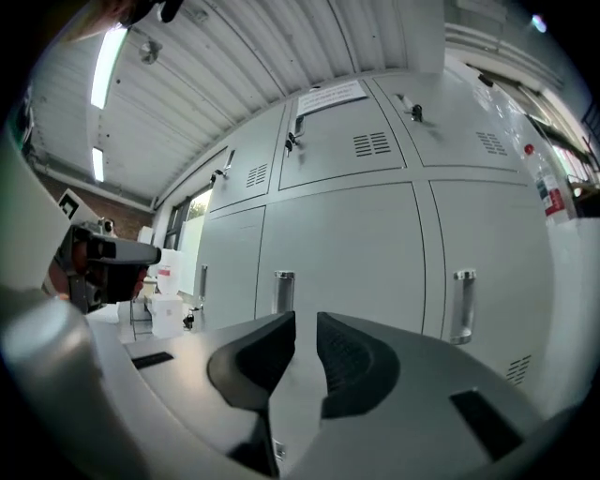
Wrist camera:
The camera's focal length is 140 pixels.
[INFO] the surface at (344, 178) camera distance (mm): 244
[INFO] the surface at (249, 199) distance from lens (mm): 346
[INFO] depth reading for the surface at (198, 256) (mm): 411
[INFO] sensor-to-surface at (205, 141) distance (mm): 1541
